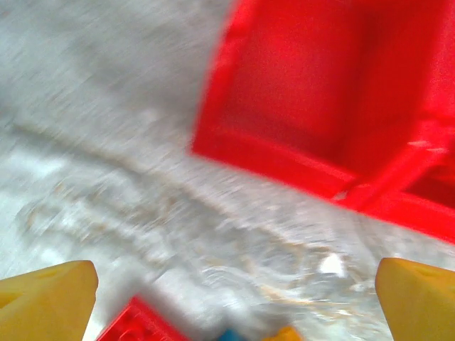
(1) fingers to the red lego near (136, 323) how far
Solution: approx 11.4 cm
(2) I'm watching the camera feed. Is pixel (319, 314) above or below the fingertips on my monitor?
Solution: below
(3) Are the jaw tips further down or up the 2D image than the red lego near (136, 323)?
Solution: up
